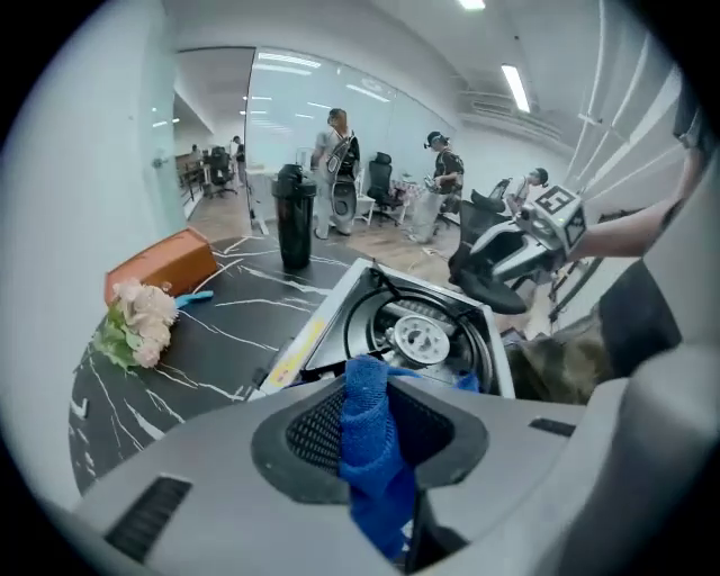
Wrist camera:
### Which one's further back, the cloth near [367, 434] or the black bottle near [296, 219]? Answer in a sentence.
Of the two, the cloth near [367, 434] and the black bottle near [296, 219], the farther is the black bottle.

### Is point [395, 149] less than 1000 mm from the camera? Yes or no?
No

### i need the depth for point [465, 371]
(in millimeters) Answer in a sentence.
From the viewpoint of this photo, point [465, 371] is 156 mm away.

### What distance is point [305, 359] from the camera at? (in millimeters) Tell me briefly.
Point [305, 359] lies at roughly 148 mm from the camera.

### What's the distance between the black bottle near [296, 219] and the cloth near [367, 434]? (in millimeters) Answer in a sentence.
The distance of the black bottle near [296, 219] from the cloth near [367, 434] is about 348 mm.

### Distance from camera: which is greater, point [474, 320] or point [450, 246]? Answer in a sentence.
Of point [474, 320] and point [450, 246], the one farther from the camera is point [450, 246].

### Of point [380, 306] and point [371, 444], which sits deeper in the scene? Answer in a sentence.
Of the two, point [380, 306] and point [371, 444], the farther is point [380, 306].

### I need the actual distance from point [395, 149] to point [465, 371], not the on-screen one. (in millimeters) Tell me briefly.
As the crow flies, point [395, 149] to point [465, 371] is 3504 mm.

